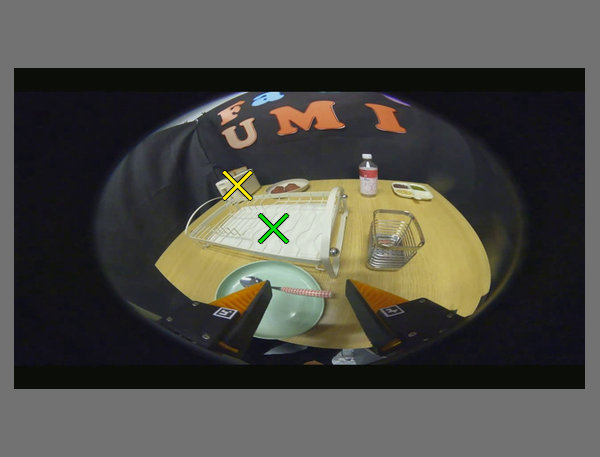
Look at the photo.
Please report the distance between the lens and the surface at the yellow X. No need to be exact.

599 mm

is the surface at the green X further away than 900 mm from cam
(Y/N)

N

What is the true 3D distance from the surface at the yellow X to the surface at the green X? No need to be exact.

381 mm

